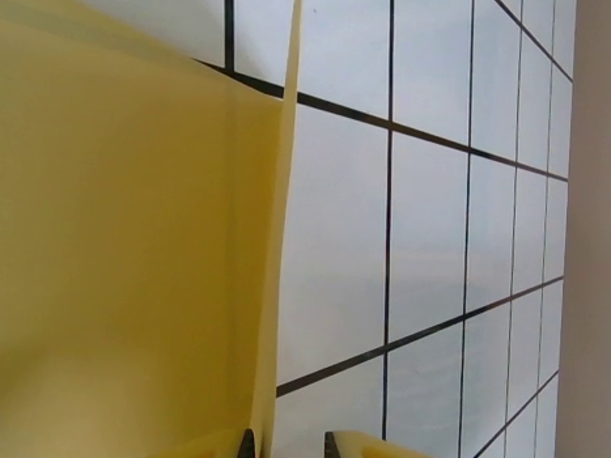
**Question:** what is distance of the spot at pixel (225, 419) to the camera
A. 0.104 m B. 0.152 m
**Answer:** B. 0.152 m

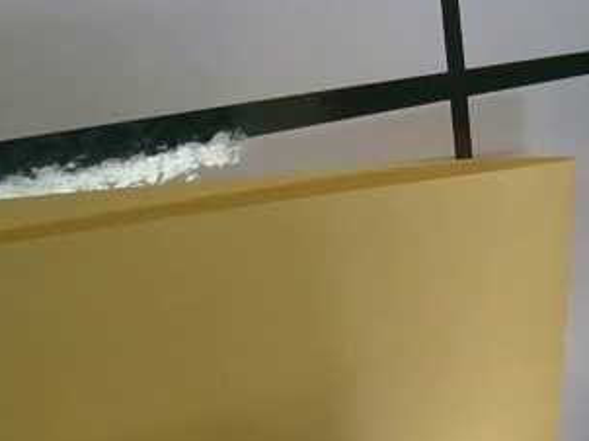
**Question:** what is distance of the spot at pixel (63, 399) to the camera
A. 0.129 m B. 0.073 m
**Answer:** B. 0.073 m

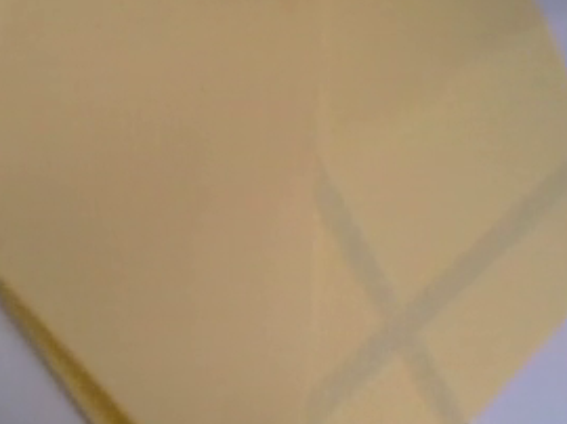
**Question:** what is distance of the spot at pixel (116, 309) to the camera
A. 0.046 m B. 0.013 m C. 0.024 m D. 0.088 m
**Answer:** D. 0.088 m

